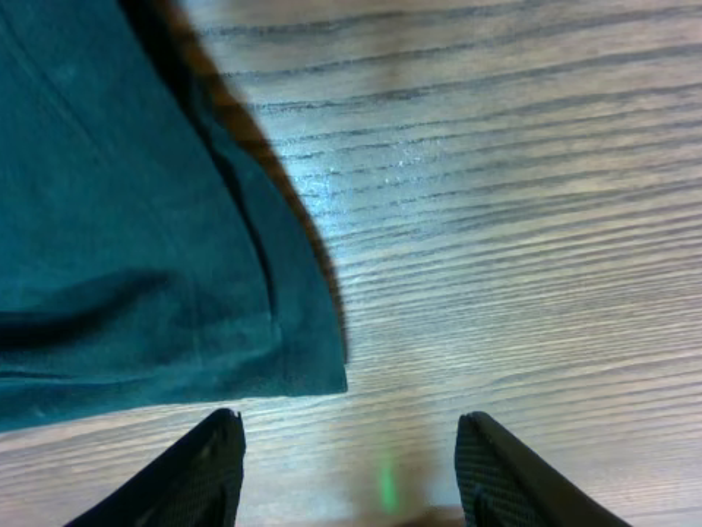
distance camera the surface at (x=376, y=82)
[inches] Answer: The depth is 4.4 inches.
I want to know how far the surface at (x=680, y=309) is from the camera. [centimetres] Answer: About 17.7 centimetres from the camera.
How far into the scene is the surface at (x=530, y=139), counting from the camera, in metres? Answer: The depth is 0.124 metres.
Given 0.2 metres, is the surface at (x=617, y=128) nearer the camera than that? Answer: Yes.
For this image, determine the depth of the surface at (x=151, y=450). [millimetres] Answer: It's about 241 millimetres away.
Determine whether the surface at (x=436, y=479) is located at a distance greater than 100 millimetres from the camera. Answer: Yes.
